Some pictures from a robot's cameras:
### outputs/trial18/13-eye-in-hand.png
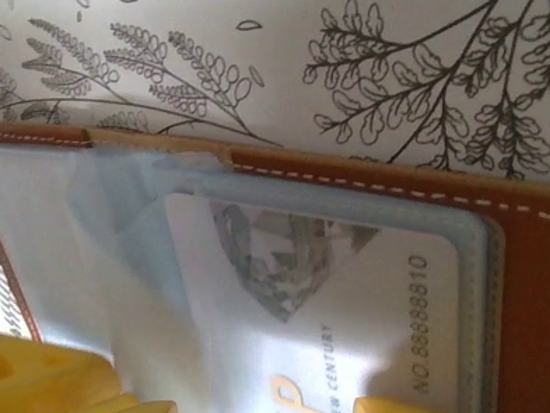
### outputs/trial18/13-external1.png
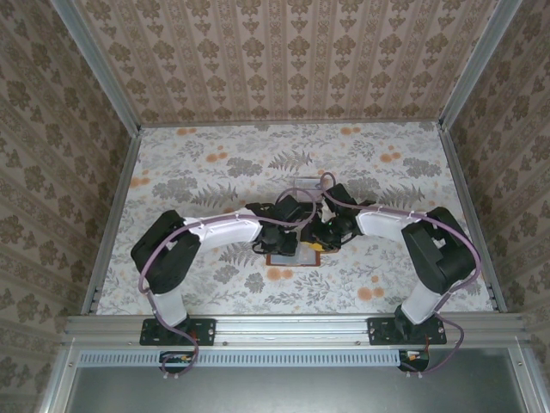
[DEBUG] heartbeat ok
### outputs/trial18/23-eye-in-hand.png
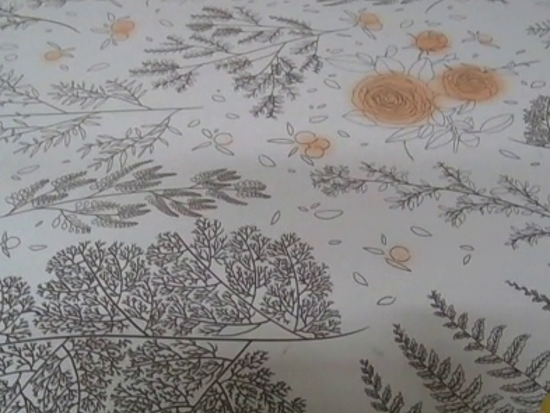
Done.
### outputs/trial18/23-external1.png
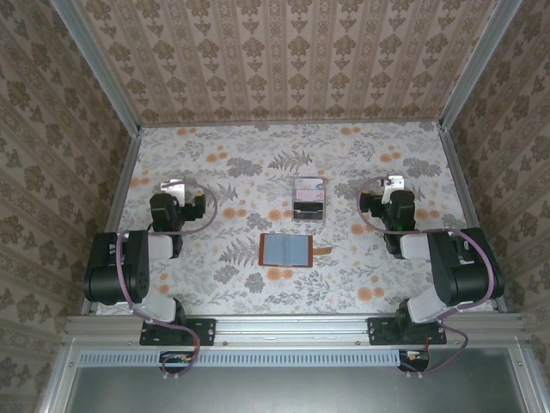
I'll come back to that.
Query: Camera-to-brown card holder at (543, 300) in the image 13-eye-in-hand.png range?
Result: approx. 73 mm
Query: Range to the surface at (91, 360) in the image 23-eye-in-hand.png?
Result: approx. 177 mm
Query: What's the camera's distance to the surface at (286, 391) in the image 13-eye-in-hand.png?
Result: approx. 109 mm
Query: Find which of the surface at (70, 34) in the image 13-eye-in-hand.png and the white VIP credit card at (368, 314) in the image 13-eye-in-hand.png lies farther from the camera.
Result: the surface at (70, 34) in the image 13-eye-in-hand.png
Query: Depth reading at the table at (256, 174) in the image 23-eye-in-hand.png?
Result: approx. 232 mm
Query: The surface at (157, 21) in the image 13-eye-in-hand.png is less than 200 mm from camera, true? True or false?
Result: true
